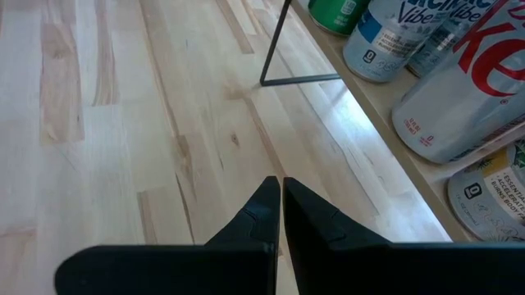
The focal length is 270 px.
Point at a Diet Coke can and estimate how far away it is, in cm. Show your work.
Location: (462, 106)
Opposite edges: (448, 55), (518, 124)
Apparent span = √((518 - 448)² + (124 - 55)²) = 98 px
True span ≈ 5.8 cm
Distance from the camera = focal length · true span / apparent span = 270 · 5.8 / 98 = 16.0 cm
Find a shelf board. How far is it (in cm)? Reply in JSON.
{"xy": [378, 97], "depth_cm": 23.9}
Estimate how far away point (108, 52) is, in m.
0.387
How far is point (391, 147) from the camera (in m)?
0.221
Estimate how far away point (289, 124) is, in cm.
39.5
